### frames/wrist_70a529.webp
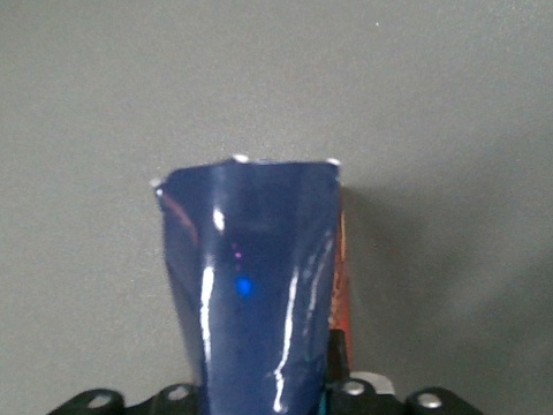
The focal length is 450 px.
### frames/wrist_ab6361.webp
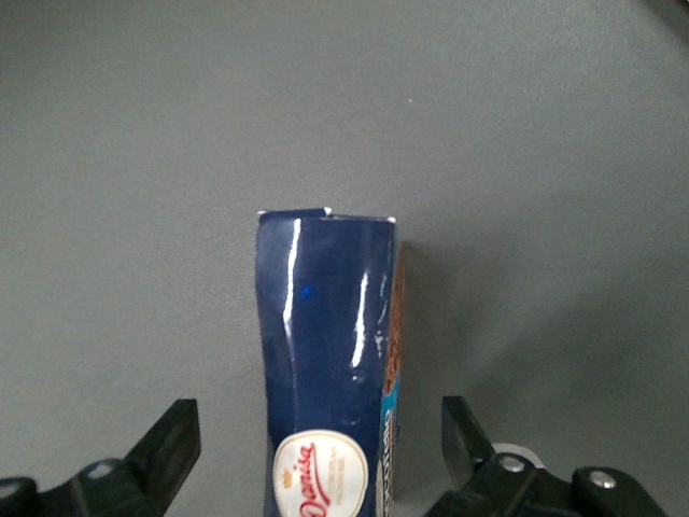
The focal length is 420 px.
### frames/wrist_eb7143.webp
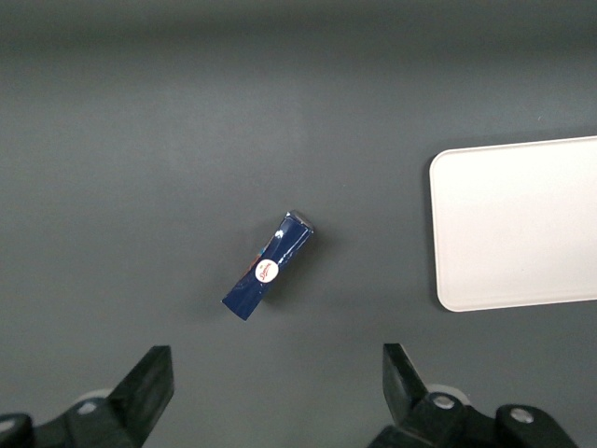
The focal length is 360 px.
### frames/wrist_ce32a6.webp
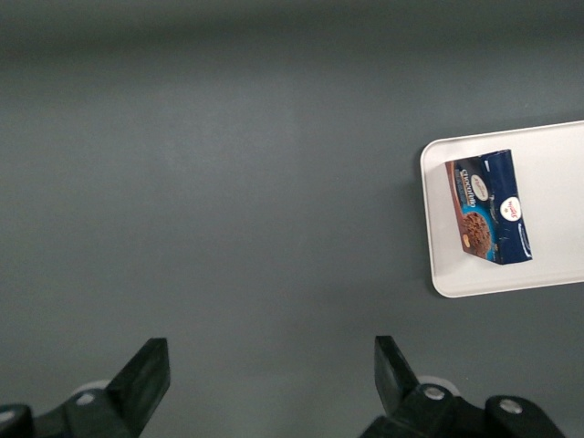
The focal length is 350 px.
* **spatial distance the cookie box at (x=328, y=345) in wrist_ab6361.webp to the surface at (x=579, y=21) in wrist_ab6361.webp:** 239 millimeters
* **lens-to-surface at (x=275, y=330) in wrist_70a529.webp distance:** 100 millimeters
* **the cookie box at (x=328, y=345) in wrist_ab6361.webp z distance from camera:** 126 millimeters
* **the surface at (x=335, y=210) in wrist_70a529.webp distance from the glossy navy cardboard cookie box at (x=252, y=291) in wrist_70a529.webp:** 31 millimeters
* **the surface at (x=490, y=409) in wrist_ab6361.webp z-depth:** 233 millimeters
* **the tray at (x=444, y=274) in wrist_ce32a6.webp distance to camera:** 569 millimeters
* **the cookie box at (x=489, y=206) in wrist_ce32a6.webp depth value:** 460 millimeters
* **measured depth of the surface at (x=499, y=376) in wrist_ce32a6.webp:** 578 millimeters
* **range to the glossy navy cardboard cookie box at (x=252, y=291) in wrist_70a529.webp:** 101 millimeters
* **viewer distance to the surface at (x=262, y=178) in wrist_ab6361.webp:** 245 millimeters
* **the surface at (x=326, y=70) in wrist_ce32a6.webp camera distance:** 540 millimeters
